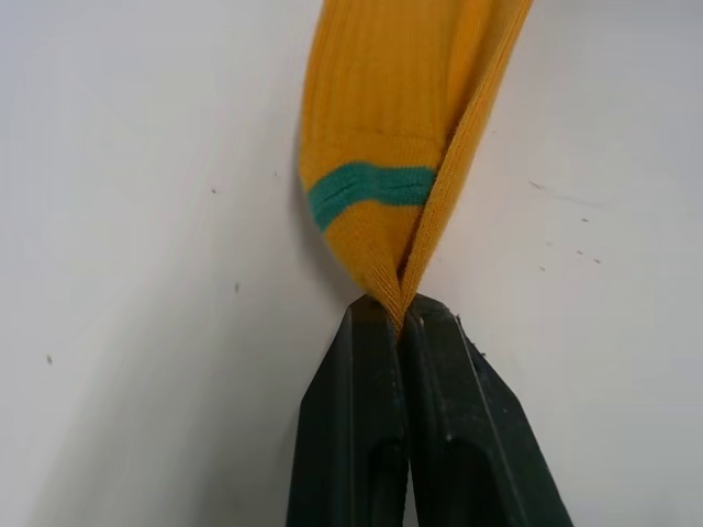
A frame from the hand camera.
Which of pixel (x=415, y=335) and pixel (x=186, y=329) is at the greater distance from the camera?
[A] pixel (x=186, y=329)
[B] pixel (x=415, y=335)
A
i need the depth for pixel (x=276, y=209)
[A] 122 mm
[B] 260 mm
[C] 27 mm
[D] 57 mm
A
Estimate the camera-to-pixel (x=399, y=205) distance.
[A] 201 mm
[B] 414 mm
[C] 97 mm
C
